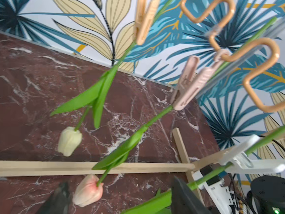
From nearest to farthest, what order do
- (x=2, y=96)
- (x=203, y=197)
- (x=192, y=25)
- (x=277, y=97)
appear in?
1. (x=2, y=96)
2. (x=203, y=197)
3. (x=192, y=25)
4. (x=277, y=97)

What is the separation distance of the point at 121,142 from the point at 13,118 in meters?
0.28

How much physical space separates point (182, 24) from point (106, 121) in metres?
0.43

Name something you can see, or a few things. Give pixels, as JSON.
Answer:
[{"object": "pink tulip", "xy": [88, 193]}, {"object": "cream-white tulip", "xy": [69, 141]}]

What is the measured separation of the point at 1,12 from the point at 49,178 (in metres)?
0.44

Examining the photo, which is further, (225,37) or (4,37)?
(225,37)

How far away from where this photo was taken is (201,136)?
2.577 feet

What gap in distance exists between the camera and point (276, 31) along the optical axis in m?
0.74

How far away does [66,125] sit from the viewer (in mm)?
417

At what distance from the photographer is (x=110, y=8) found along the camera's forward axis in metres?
0.49

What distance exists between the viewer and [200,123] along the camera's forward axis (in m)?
0.84

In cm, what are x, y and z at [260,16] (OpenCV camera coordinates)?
(45.3, -33.2, 68.8)

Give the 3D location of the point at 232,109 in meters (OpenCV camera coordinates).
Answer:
(0.416, 0.005, 0.859)

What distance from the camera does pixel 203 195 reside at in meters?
0.60

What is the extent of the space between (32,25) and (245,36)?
83.3 centimetres

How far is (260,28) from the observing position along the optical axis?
2.418 ft

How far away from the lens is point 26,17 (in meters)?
0.43

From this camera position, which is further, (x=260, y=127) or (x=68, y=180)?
(x=260, y=127)
